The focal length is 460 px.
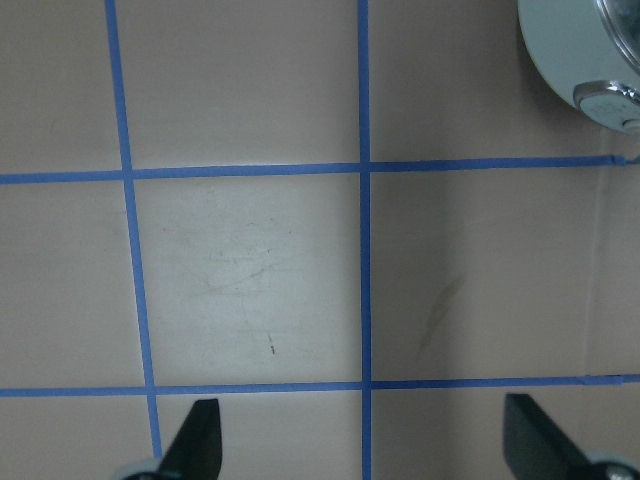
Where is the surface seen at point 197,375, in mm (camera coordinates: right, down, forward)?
(-140, 151, 510)

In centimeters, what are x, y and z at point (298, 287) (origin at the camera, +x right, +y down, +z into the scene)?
(-2.7, 5.1, 49.0)

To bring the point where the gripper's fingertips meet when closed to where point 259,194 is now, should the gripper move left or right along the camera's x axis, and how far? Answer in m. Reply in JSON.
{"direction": "left", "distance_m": 0.078}

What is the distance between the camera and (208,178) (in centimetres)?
46.7

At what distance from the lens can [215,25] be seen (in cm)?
43.8

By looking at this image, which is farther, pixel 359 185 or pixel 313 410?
pixel 313 410

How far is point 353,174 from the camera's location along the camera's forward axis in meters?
0.466

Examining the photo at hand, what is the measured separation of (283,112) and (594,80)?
0.268 metres

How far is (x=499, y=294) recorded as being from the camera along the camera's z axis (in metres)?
0.490

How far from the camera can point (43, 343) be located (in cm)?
50.4

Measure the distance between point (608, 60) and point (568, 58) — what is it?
37 millimetres

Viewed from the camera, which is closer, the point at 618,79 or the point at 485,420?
the point at 618,79

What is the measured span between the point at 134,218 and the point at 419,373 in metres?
0.346

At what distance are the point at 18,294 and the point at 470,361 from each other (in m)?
0.492

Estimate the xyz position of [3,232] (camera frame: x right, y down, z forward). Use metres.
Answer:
(-0.334, -0.007, 0.479)

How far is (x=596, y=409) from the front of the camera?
1.692ft

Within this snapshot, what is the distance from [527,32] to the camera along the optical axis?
403 millimetres

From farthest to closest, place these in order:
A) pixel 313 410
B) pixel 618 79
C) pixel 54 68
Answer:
pixel 313 410 > pixel 54 68 > pixel 618 79

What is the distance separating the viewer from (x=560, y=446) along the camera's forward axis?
0.113m

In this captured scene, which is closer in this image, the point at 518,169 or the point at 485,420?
the point at 518,169

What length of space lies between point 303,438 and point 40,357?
0.305 meters

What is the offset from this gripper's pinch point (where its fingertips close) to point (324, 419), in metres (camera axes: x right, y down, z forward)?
(-0.012, 0.144, 0.359)

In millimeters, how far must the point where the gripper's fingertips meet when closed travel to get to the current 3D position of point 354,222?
325

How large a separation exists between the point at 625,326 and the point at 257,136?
438mm

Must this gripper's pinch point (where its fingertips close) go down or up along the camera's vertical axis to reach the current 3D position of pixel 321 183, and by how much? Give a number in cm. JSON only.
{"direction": "up", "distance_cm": 11.5}

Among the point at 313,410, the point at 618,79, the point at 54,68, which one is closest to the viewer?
the point at 618,79

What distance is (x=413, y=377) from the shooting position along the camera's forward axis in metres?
0.509
